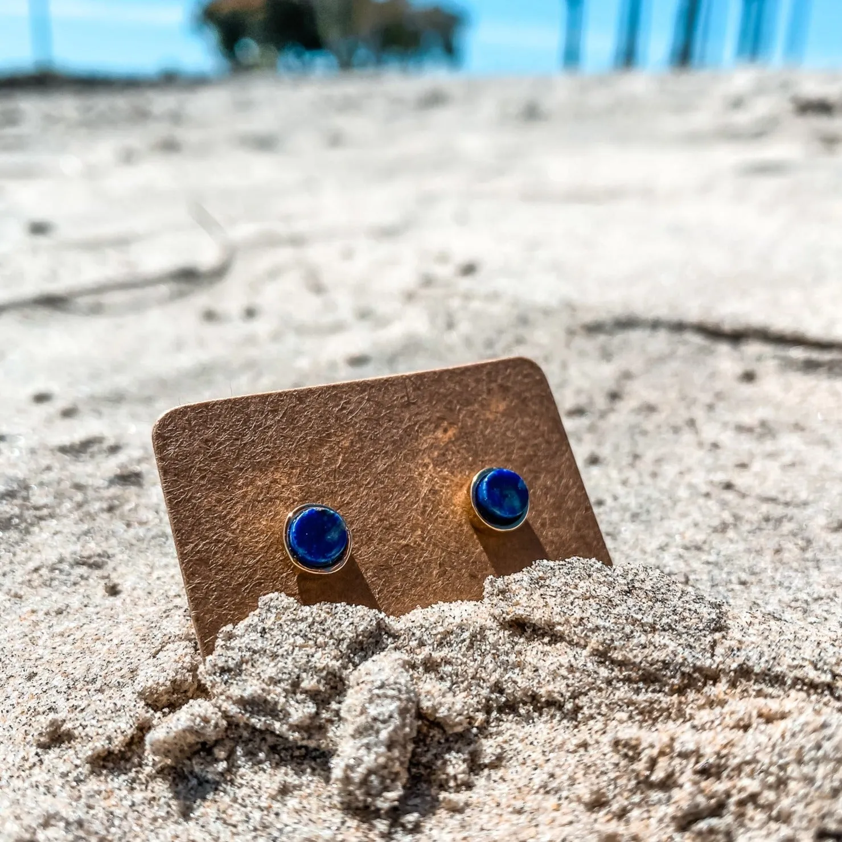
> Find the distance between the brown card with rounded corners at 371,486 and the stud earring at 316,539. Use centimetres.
1.2 cm
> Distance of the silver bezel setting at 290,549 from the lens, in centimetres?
14.0 cm
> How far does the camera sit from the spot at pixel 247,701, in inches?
5.2 in
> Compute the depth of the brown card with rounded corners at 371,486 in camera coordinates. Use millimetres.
149 mm
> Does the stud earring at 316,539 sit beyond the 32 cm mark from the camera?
No
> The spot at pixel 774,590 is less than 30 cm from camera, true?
Yes
